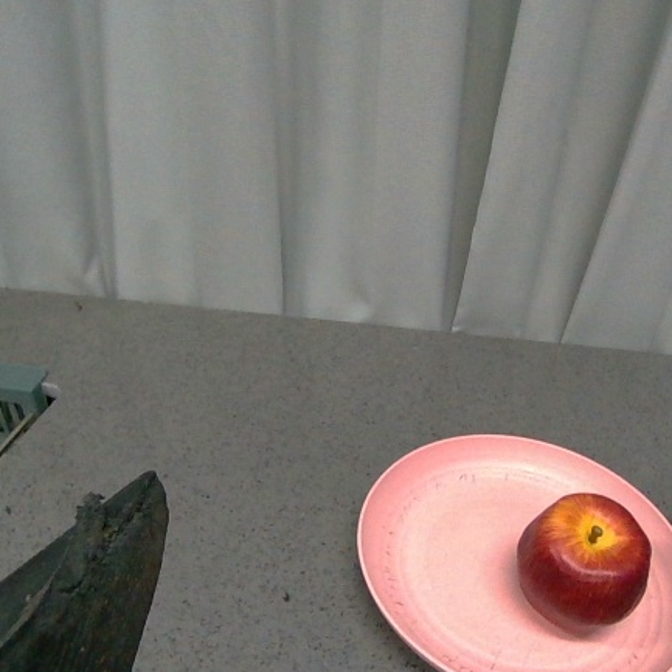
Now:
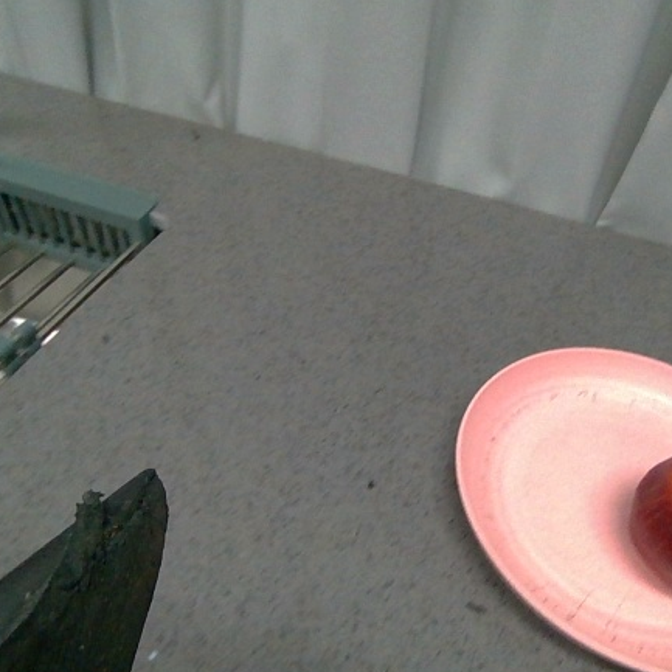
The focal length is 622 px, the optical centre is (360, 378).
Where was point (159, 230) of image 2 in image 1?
[52, 398]
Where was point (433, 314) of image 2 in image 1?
[322, 432]
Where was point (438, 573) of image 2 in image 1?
[361, 666]
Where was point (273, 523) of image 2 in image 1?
[199, 654]
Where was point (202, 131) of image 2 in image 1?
[84, 301]
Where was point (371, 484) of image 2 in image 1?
[287, 597]
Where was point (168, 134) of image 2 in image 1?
[51, 309]
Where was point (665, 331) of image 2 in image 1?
[524, 411]
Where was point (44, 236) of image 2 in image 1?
out of view
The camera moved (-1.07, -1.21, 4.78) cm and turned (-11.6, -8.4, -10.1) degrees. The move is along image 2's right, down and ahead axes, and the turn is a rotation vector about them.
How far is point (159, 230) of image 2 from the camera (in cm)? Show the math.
Match in image 1: (52, 398)
Lens distortion: small
With the camera's turn undone = (52, 398) rotated by (11.6, 8.4, 10.1) degrees = (165, 229)
Shift in x = 165 - 159 = 6 px, too small to triangulate
Estimated depth ~ 59.2 cm
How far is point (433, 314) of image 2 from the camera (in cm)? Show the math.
Match in image 1: (322, 432)
Lens distortion: small
With the camera's turn undone = (322, 432) rotated by (11.6, 8.4, 10.1) degrees = (415, 307)
Shift in x = 415 - 433 = -18 px
Pixels from centre = 415 - 360 = 55 px
Depth = (focal length * move right - pixels from centre * move ahead) / shift = (622 * (-1.07) - 55 * 4.78) / (-18) = (-665.54 - 262.9) / (-18) = -928.44 / (-18) = 51.6 cm
